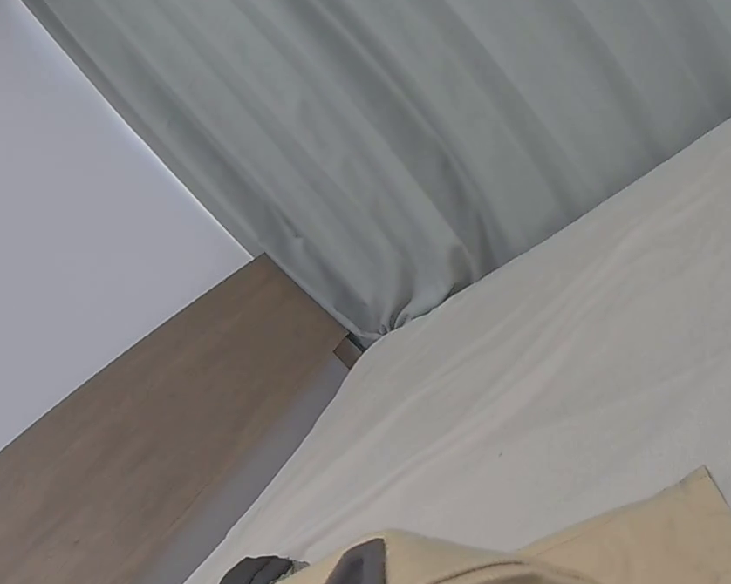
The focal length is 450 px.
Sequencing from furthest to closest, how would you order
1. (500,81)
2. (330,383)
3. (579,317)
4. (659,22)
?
(330,383) > (500,81) > (659,22) > (579,317)

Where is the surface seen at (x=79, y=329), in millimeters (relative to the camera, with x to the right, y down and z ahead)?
(-744, 91, 1068)

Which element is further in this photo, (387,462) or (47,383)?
(47,383)

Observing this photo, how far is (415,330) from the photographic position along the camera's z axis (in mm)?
1215

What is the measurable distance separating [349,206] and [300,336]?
423 millimetres

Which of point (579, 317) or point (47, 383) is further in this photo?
point (47, 383)

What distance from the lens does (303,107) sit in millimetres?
1175

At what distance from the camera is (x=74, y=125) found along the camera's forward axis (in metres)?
1.341

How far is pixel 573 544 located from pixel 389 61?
3.469 ft

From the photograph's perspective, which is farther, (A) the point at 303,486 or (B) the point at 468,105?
(B) the point at 468,105

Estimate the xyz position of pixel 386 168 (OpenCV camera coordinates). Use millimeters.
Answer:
(53, -315, 1137)

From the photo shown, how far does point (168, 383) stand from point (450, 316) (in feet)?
2.394

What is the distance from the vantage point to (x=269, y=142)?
1282 millimetres

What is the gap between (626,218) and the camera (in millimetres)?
743

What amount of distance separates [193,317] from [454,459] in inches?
36.59

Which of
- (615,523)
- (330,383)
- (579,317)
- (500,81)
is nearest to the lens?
(615,523)

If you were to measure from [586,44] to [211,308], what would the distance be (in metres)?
1.157

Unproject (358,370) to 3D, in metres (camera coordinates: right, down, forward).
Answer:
(-0.022, 0.228, 1.298)

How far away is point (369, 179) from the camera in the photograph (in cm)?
120.3

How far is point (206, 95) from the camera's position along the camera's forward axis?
1.275 m

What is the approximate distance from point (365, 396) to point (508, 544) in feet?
2.332

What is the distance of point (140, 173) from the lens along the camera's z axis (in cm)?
140.9

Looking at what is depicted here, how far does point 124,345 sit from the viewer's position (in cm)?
111.1
